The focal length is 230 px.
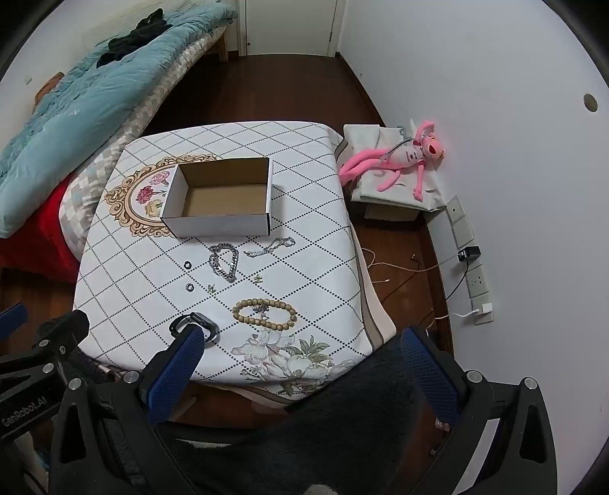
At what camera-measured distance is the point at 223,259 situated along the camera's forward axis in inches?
15.11

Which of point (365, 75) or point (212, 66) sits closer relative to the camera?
point (365, 75)

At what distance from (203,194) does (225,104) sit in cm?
120.6

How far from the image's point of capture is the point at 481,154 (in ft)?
1.696

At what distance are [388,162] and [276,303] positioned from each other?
0.746m

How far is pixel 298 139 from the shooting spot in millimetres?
507

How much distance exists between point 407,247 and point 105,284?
1.028 meters

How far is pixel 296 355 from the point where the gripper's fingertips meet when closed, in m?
0.236

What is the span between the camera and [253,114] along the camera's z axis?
1.186 metres

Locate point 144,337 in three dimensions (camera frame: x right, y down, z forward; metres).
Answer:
(-0.268, 0.134, 0.318)

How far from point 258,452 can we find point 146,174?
596 mm

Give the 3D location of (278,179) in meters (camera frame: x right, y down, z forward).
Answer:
(-0.049, -0.162, 0.456)

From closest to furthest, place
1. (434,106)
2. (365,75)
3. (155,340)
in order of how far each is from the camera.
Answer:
1. (155,340)
2. (434,106)
3. (365,75)

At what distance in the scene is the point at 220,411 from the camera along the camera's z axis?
25.48 inches

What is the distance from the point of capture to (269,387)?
0.359m

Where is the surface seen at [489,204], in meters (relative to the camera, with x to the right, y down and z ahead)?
(0.566, -0.165, 0.529)

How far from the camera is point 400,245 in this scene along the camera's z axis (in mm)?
931

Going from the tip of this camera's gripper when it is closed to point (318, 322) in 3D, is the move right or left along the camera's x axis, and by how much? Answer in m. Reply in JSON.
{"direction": "right", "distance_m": 0.025}

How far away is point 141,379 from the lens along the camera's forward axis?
62 millimetres

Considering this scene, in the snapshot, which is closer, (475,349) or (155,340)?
(155,340)

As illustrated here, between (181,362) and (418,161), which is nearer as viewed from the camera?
(181,362)

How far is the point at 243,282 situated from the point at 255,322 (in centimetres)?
7.0

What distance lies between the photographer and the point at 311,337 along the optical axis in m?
0.350

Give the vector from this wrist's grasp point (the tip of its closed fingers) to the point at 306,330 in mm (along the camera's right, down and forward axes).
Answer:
(5, 74, 224)

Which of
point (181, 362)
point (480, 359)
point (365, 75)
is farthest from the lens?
point (365, 75)

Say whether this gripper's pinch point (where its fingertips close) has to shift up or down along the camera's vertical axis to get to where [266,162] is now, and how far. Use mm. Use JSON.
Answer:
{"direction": "up", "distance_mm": 209}

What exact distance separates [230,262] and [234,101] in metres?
1.370
